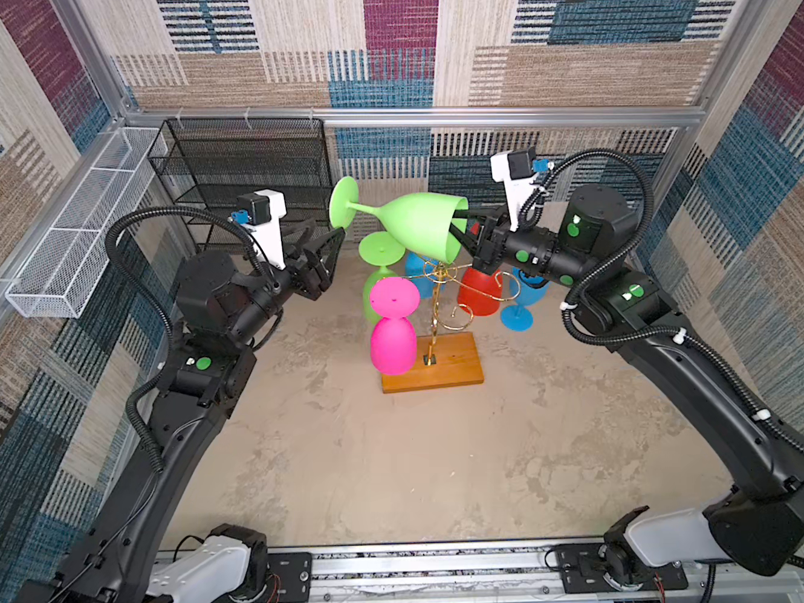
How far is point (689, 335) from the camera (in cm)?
46.4
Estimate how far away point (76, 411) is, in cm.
81.4
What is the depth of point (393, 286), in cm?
70.3
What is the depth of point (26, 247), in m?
0.692
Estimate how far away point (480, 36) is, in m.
0.855
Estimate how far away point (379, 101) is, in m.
0.954
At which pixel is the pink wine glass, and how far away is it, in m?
(395, 298), 0.685 m
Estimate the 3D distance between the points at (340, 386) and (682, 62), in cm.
94.2
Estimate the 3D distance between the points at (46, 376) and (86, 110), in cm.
48.9
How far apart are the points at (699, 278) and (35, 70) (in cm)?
131.1
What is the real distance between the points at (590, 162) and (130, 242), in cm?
106.2
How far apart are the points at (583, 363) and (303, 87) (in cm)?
82.4
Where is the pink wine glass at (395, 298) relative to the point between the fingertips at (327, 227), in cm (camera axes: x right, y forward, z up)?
9.5, 4.3, -10.1
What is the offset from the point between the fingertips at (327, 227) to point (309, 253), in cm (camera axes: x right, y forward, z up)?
-0.9, -8.0, -4.3
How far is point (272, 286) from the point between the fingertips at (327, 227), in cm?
12.7
